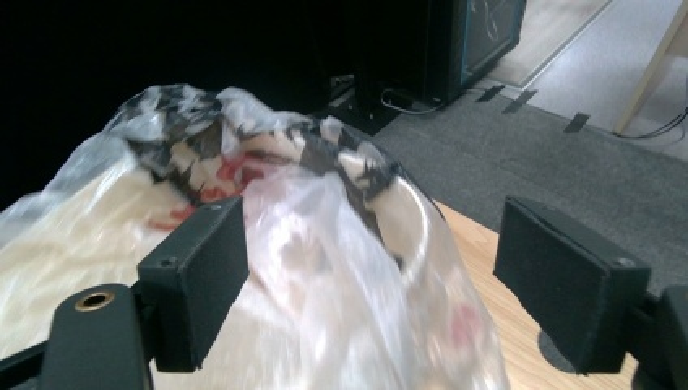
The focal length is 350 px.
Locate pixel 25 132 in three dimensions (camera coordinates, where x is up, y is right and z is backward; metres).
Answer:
(0.178, -0.910, -1.002)

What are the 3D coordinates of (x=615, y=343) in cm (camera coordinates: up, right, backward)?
(-2.9, 5.2, -6.7)

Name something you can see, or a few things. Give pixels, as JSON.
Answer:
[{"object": "plastic bag", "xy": [341, 268]}]

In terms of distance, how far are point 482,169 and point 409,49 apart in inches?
22.15

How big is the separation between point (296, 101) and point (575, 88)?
1298 mm

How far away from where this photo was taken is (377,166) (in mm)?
154

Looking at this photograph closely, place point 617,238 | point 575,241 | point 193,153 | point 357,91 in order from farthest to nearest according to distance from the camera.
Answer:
point 357,91, point 617,238, point 193,153, point 575,241

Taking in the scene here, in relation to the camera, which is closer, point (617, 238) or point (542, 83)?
point (617, 238)

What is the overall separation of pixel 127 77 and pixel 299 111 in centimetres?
75.7

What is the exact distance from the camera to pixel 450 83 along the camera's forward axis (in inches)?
59.73

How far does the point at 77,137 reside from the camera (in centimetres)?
110.1

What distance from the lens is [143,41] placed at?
1.104 meters

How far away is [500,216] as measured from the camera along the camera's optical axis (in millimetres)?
1241

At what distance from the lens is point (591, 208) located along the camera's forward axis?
1.199 metres

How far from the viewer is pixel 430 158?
148.5 cm

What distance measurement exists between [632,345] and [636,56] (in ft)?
7.339

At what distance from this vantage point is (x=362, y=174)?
16.1cm

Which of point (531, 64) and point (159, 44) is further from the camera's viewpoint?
point (531, 64)
